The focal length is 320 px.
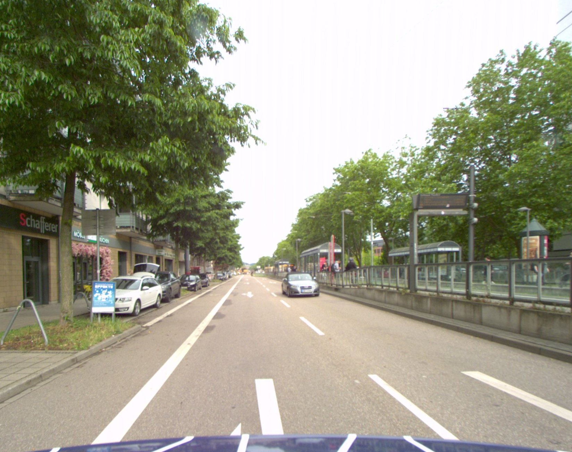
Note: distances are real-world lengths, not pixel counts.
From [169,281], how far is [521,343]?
15077 millimetres

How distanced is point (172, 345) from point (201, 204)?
46.8 ft

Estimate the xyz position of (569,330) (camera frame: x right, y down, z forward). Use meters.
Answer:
(4.56, 1.75, 5.60)

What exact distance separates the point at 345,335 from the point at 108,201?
8.72 metres

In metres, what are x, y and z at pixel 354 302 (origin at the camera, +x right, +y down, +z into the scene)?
(2.93, 3.45, 14.21)

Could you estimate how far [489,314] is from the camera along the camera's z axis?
7294 millimetres

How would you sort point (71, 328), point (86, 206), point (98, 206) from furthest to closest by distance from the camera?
1. point (98, 206)
2. point (86, 206)
3. point (71, 328)

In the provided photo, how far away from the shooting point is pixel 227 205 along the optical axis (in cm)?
2473

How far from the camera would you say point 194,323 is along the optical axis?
391 inches

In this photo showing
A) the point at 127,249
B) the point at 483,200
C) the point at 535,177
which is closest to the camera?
the point at 127,249

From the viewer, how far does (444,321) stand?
8762mm

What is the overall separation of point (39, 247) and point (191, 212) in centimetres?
991

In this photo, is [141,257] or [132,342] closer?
[132,342]

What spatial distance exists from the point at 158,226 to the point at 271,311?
14291mm

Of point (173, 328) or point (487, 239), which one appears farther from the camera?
point (487, 239)

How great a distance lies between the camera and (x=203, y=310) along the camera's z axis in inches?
529

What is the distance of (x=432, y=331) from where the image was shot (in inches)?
323

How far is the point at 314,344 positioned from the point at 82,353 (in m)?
4.89

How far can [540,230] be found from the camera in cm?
2648

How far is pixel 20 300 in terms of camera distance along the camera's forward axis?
10.9 m

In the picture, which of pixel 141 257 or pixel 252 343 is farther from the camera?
pixel 141 257

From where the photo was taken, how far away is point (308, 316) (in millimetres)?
11162

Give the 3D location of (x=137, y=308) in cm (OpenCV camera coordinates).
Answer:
(-557, 302, 1082)
